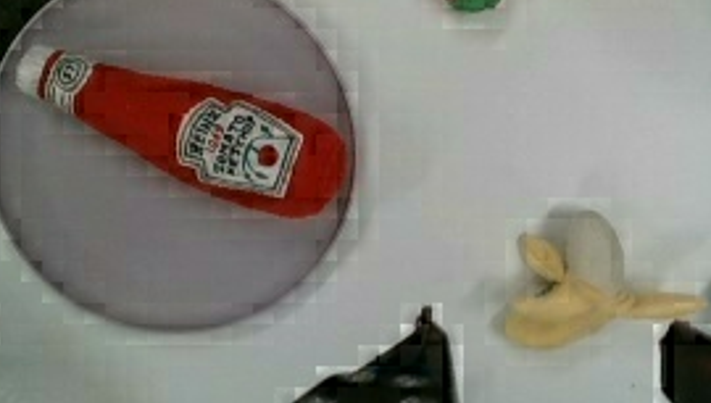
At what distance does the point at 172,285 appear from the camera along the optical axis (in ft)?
1.86

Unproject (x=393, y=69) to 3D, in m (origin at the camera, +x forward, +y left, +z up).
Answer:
(0.566, -0.027, 0.092)

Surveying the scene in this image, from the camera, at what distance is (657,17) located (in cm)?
56.0

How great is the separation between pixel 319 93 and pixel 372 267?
0.415ft

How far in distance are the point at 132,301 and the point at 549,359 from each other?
0.29 meters

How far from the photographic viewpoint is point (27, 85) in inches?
22.10

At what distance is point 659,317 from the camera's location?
545 millimetres

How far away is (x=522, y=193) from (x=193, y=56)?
24.7 cm

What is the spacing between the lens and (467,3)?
55.6 cm

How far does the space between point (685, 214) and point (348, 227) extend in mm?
235

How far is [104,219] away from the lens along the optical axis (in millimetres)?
571

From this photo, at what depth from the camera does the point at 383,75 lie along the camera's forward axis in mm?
567

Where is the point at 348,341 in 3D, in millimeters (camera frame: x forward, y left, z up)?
(564, 5, -97)

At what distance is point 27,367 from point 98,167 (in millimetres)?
147

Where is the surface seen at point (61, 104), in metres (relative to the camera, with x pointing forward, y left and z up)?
(0.554, 0.194, 0.065)

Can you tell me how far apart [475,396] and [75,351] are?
27.8 cm

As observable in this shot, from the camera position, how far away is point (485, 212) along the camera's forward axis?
56.2 cm

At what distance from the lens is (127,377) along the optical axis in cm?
57.1
